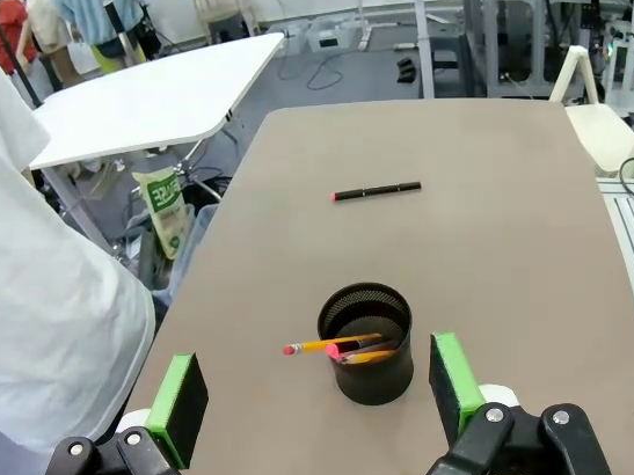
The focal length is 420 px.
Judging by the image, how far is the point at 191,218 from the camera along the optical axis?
1927 millimetres

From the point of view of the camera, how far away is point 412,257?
1.710 feet

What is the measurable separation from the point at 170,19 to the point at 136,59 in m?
3.01

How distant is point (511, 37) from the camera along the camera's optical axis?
2.37 m

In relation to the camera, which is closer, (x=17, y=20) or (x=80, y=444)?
(x=80, y=444)

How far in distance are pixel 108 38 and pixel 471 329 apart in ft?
8.84

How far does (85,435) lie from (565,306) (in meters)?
0.69

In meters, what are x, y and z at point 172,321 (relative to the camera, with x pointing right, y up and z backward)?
(-0.192, -0.112, -0.527)

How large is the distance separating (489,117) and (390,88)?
7.245 feet

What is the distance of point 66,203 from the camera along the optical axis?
165.5 cm

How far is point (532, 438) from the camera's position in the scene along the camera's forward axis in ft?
0.29

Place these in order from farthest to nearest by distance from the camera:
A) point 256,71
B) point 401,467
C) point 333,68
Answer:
1. point 333,68
2. point 256,71
3. point 401,467

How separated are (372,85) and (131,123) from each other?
2155 millimetres

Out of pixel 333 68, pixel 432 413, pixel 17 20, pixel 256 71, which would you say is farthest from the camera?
pixel 333 68

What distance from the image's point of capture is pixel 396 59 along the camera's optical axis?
304.3 cm

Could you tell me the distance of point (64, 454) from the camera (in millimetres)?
85

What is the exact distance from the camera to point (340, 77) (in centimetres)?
300.3

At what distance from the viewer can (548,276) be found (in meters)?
0.45

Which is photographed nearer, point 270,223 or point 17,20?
point 270,223

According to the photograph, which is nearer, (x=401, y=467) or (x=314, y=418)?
(x=401, y=467)

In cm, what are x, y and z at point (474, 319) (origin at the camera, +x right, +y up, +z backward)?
(17.7, -9.1, -44.3)

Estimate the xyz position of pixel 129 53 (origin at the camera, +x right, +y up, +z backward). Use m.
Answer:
(-0.856, 0.843, -1.664)

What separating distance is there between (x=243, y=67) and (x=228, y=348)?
858mm
